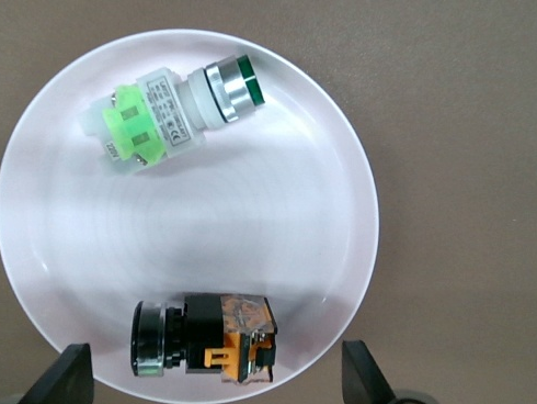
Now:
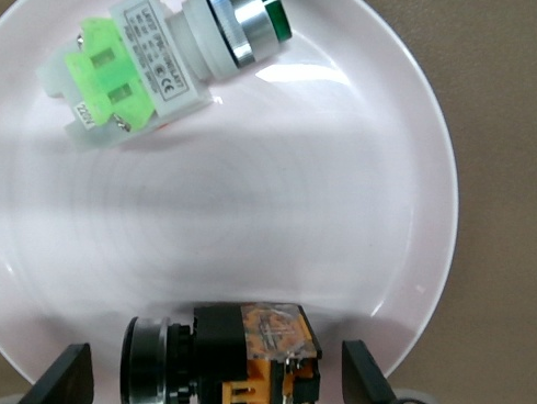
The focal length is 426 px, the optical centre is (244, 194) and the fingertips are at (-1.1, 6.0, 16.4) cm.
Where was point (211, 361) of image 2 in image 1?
[197, 333]
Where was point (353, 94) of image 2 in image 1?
[307, 142]
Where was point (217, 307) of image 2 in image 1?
[202, 296]
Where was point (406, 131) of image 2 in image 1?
[344, 169]
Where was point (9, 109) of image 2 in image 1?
[51, 140]
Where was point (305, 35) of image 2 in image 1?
[274, 98]
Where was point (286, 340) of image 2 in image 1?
[253, 321]
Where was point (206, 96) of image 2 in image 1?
[201, 140]
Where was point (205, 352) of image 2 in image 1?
[193, 327]
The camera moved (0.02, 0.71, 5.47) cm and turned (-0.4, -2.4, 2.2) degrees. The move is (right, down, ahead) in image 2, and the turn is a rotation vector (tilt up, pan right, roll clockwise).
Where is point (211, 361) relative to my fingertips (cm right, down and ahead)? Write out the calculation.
In image 1: (197, 333)
Lens distortion: small
With the camera's turn undone = (197, 333) rotated by (0.4, 2.4, -2.2) degrees = (220, 331)
Parallax in y = 331 − 361 = -30 px
Pixels from centre = 331 − 194 = 137 px
Depth = (focal length × move down − pixels from centre × move ahead) / parallax = (426 × 0.71 − 137 × 5.47) / (-30) = (302.46 − 749.39) / (-30) = -446.93 / (-30) = 14.9 cm
Right of the camera = (x − centre x) × depth / focal length = (211 − 244) × 14.9 / 426 = -1.2 cm
Down from the camera = (y − centre y) × depth / focal length = (361 − 194) × 14.9 / 426 = 5.8 cm
From the fingertips = (right, down, depth) − fingertips = (-1.2, 5.8, 14.9) − (-1.1, 6.0, 16.4) = (-0.1, -0.2, -1.5) cm
If I closed now, would that point be between the fingertips? yes
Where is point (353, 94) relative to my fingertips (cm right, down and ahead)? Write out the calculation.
In image 1: (307, 142)
Lens distortion: small
With the camera's turn undone = (307, 142) rotated by (0.4, 2.4, -2.2) degrees = (323, 136)
Parallax in y = 136 − 94 = 42 px
Pixels from centre = 136 − 194 = -58 px
Depth = (focal length × move down − pixels from centre × move ahead) / parallax = (426 × 0.71 − (-58) × 5.47) / 42 = (302.46 − (-317.26)) / 42 = 619.72 / 42 = 14.8 cm
Right of the camera = (x − centre x) × depth / focal length = (353 − 244) × 14.8 / 426 = 3.8 cm
Down from the camera = (y − centre y) × depth / focal length = (94 − 194) × 14.8 / 426 = -3.5 cm
From the fingertips = (right, down, depth) − fingertips = (3.8, -3.5, 14.8) − (-1.1, 6.0, 16.4) = (4.9, -9.5, -1.6) cm
If I closed now, would that point be between the fingertips? no
